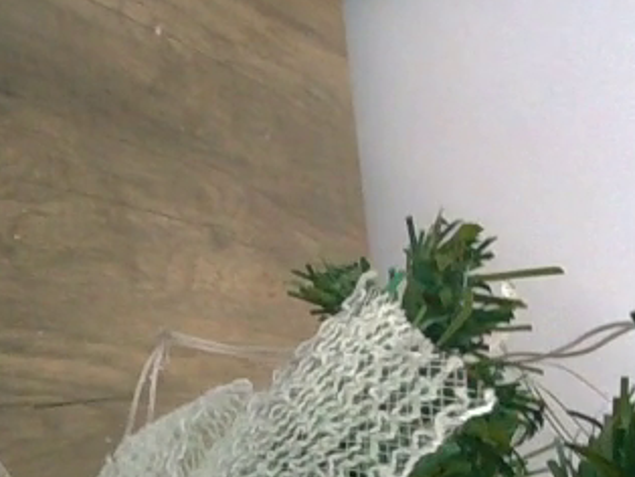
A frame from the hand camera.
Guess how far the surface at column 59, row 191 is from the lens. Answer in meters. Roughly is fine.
0.41 m.
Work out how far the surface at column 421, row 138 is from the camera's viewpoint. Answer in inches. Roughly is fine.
Looks like 32 in.
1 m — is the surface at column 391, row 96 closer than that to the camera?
yes
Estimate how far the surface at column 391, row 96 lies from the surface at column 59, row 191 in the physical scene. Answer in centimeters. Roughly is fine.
It comes to 49 cm.
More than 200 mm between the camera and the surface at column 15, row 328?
yes
